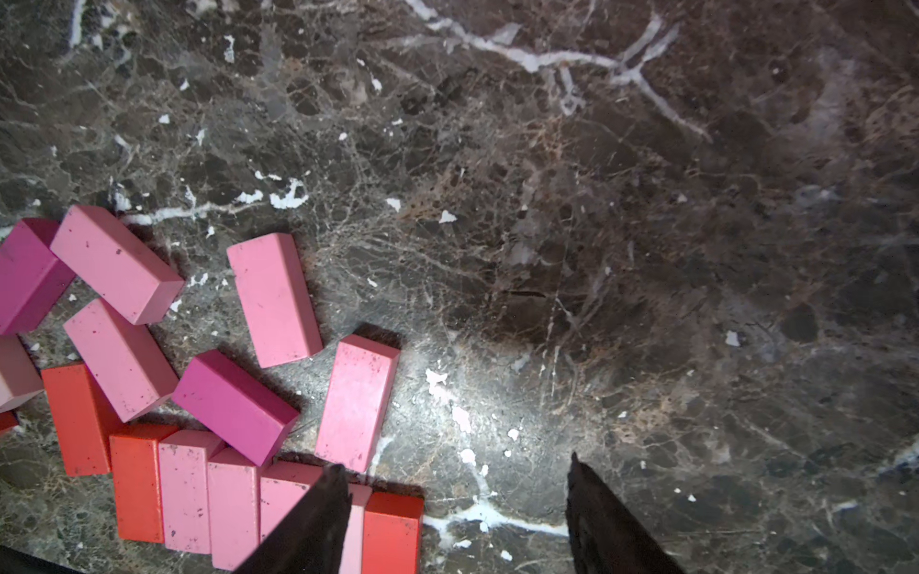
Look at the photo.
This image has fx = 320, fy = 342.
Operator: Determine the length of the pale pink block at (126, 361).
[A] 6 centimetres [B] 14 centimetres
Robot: [A] 6 centimetres
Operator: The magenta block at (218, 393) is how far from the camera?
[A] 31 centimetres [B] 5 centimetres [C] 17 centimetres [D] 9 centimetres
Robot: [C] 17 centimetres
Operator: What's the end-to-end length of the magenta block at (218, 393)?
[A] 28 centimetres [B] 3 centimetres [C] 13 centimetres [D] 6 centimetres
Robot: [D] 6 centimetres
